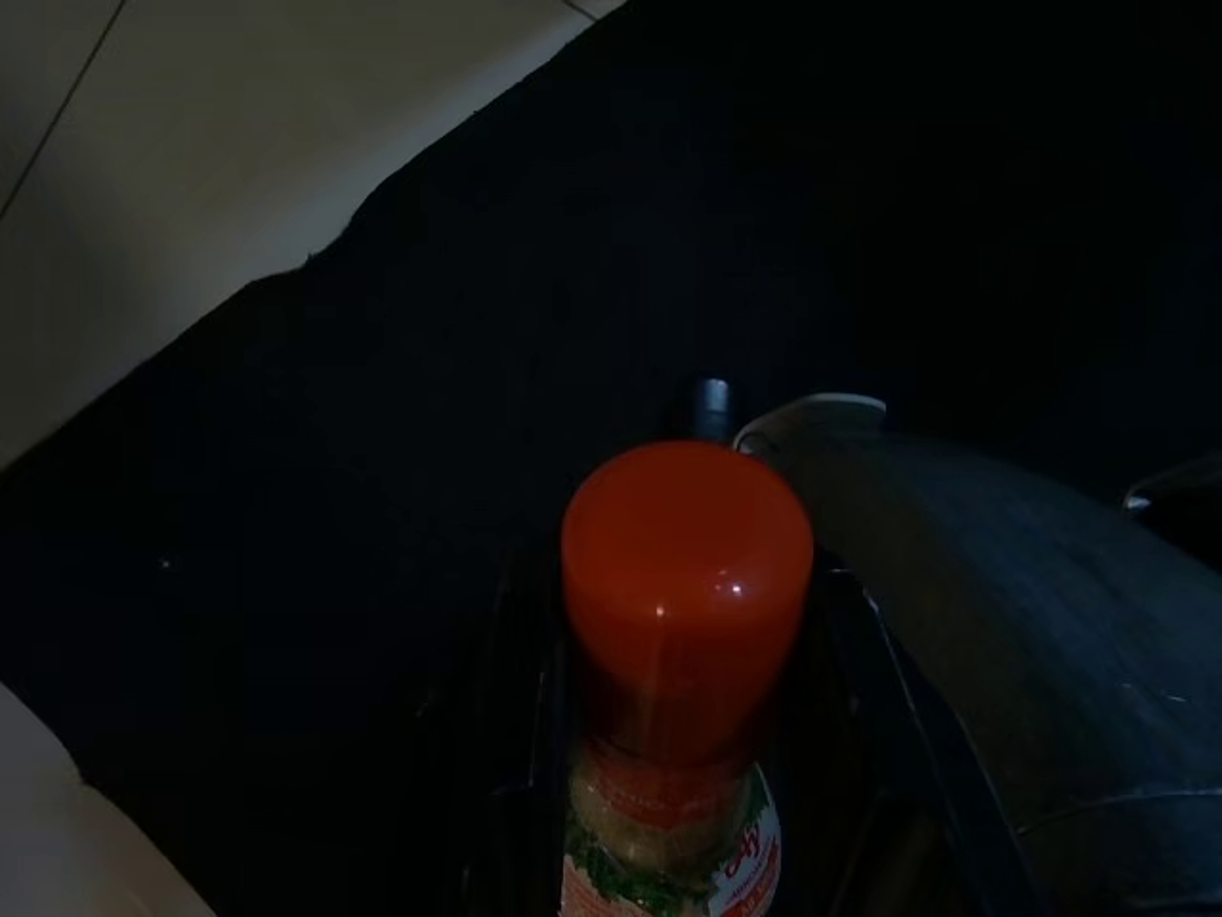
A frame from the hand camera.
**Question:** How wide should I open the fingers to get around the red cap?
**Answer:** About 0.023 meters, judging by the image.

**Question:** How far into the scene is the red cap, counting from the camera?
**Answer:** I'd say 0.075 meters.

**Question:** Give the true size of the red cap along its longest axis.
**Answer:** It's 0.035 meters long.

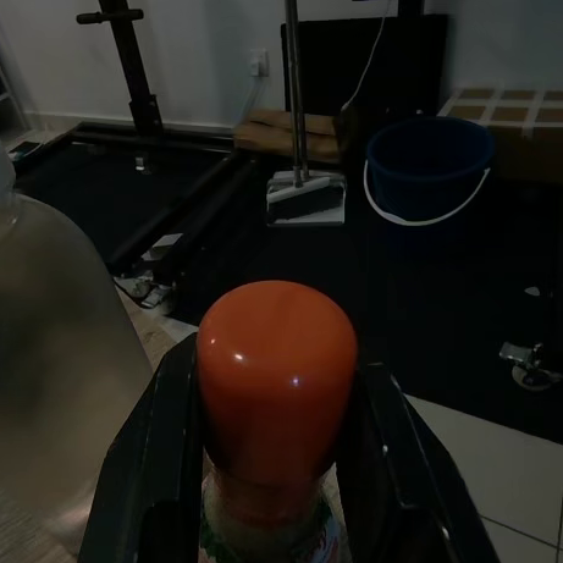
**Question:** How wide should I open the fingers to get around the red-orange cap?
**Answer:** About 0.023 meters, judging by the image.

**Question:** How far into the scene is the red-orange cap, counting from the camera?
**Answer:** I'd say 0.074 meters.

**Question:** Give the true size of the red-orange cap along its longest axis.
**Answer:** It's 0.035 meters long.

